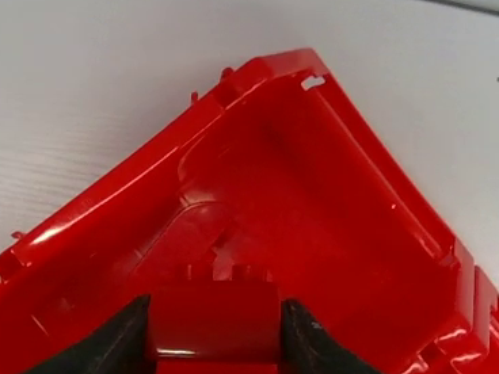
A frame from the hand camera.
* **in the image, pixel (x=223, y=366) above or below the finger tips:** below
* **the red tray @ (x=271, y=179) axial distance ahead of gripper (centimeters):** 9.9
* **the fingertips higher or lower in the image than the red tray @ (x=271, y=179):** lower
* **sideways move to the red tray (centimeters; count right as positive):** 2.2
